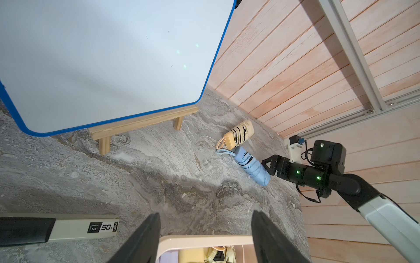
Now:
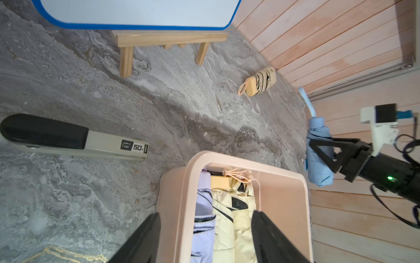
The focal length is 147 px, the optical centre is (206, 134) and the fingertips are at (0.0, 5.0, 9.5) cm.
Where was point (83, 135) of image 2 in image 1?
[48, 228]
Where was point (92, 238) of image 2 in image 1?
out of view
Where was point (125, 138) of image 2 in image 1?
[93, 220]
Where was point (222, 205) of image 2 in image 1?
out of view
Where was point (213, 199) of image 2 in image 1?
out of view
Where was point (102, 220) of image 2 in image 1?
out of view
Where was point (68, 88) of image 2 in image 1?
[47, 173]
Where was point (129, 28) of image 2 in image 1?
[104, 123]
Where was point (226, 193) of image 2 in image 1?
out of view
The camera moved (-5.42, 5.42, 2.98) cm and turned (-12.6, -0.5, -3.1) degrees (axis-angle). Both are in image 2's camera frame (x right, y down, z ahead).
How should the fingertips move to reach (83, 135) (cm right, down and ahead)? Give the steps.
Same point in image 1: (48, 228)
Lens distortion: small, but non-square pixels can throw off triangulation
Depth ≈ 17.3 cm
Right of the camera = (x - centre x) * depth / focal length = (83 - 206) * 17.3 / 147 = -14.5 cm
Down from the camera = (y - centre y) * depth / focal length = (135 - 134) * 17.3 / 147 = 0.1 cm
Offset = (right, down, depth) - fingertips = (-14.5, 0.1, 17.3) - (0.0, 5.0, 9.5) = (-14.5, -4.9, 7.8) cm
Between the fingers? no
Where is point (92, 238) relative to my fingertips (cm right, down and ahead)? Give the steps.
Same point in image 1: out of view, so can't triangulate
Depth ≈ 20.2 cm
Right of the camera ≈ -15.7 cm
Down from the camera ≈ 13.4 cm
Offset = (right, down, depth) - fingertips = (-15.7, 13.4, 20.2) - (0.0, 5.0, 9.5) = (-15.7, 8.4, 10.7) cm
Between the fingers? no
